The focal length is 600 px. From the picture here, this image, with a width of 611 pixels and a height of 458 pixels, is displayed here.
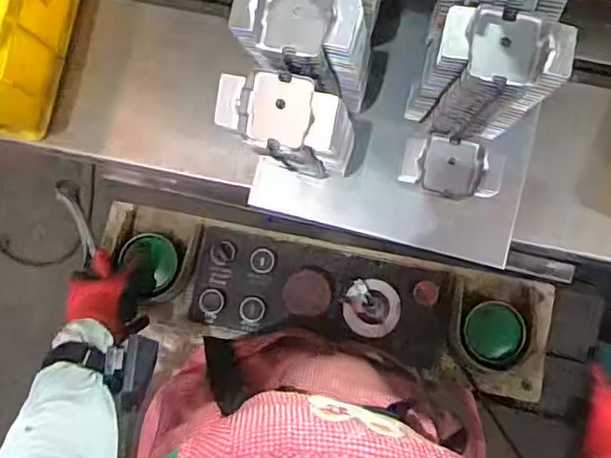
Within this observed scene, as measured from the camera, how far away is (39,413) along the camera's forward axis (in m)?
0.493

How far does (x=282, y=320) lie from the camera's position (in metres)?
0.709

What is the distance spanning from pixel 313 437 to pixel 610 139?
1.483 ft

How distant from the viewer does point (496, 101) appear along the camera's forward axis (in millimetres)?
474

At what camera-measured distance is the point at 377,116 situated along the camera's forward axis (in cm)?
60.0

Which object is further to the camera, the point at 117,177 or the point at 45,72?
the point at 117,177

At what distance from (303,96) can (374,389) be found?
0.855ft

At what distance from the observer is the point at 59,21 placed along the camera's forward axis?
60.0 cm

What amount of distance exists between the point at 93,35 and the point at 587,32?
50.3cm

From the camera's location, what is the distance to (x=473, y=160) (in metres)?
0.554

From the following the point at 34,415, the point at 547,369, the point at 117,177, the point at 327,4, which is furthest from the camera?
the point at 117,177

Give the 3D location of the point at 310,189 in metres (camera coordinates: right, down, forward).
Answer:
(0.005, -0.041, 0.616)

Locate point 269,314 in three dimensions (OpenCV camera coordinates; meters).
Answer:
(-0.044, 0.104, 0.726)

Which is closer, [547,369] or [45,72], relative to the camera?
[45,72]

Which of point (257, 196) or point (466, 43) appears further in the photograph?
point (257, 196)

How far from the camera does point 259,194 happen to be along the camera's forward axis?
611mm

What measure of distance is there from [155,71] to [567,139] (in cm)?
42.6

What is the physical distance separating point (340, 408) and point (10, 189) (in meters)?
1.607

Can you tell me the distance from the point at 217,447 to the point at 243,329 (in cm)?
40.4

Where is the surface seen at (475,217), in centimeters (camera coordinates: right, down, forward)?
(17.4, -1.2, 61.2)

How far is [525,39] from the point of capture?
0.432m

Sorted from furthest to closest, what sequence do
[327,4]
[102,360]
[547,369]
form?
[547,369] > [102,360] > [327,4]

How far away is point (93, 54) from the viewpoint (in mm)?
614
